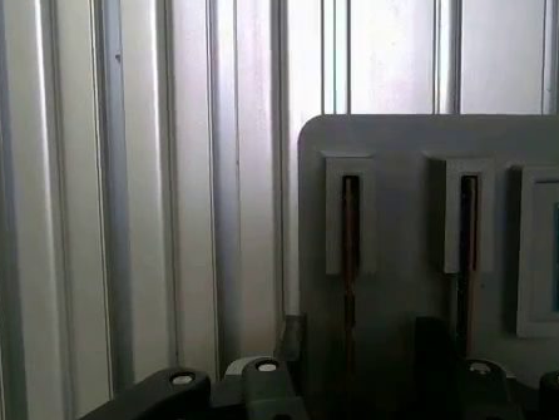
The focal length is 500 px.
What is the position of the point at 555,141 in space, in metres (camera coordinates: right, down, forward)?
(0.094, -0.023, 0.159)

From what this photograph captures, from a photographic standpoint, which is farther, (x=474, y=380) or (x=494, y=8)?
(x=494, y=8)

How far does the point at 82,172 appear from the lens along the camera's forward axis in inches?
7.15

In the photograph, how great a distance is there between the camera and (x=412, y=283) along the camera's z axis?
0.168 meters

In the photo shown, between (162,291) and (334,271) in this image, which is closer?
(334,271)

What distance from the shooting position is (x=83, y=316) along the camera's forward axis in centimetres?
18.8

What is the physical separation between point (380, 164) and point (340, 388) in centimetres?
8.1

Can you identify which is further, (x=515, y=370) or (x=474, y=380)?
(x=515, y=370)

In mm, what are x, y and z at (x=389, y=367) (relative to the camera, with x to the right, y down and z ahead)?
(39, 56, 173)

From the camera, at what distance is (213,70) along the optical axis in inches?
6.85

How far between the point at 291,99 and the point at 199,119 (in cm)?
3.3

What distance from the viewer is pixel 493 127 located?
16.1cm

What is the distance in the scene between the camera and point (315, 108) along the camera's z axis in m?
0.172

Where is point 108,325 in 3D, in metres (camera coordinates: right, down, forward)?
(-0.062, 0.042, 0.188)

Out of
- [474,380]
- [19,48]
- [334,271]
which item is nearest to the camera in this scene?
[474,380]

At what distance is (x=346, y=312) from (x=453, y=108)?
0.080 meters

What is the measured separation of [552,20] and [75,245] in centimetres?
18.7

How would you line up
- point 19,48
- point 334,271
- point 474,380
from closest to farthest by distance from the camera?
point 474,380 < point 334,271 < point 19,48

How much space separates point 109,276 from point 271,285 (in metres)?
0.059

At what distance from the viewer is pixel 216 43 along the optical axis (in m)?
0.173

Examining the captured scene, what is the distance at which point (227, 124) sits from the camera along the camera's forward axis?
176mm

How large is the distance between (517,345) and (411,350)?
3.8 cm

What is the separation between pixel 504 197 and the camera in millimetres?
160
